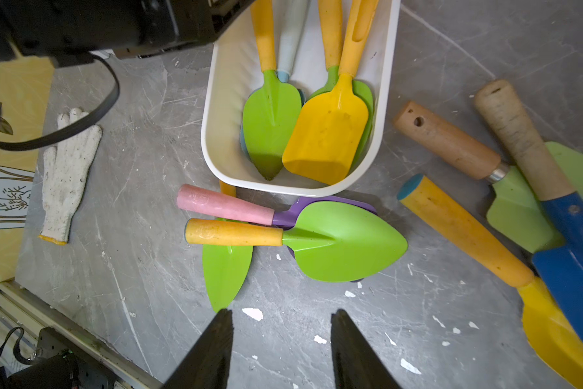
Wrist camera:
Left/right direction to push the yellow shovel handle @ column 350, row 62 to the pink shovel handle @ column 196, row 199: left.
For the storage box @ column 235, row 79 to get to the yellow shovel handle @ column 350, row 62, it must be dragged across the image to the right.
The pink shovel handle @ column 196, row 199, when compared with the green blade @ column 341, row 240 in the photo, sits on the left.
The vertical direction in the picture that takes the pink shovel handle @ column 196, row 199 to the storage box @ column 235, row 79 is up.
